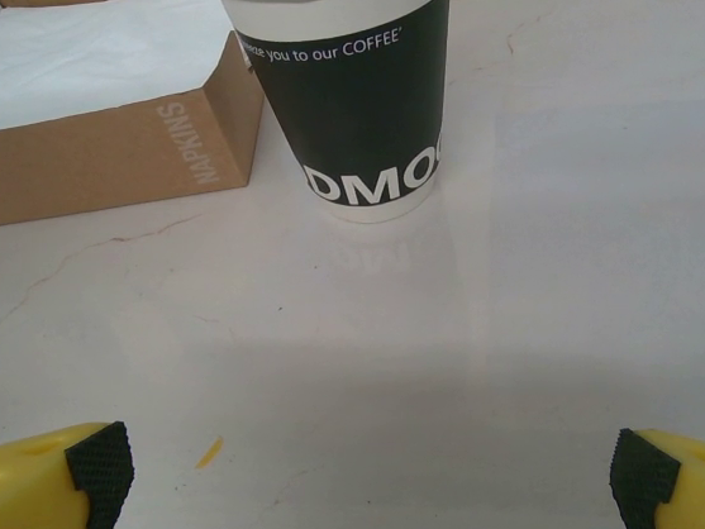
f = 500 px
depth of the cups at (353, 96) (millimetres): 175
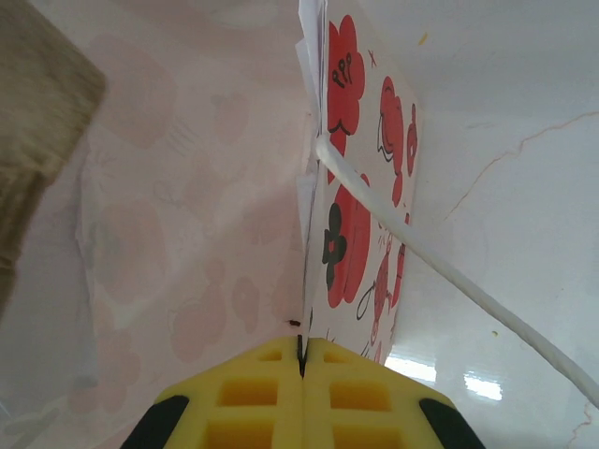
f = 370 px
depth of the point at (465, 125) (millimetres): 309
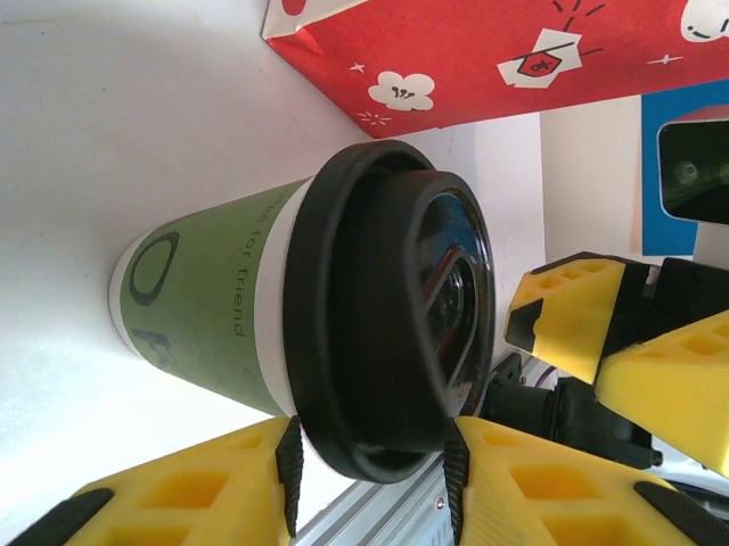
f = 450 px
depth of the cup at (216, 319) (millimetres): 109
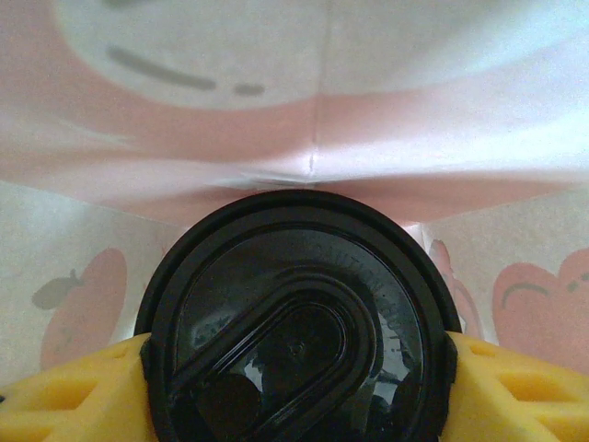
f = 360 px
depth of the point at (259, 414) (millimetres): 78
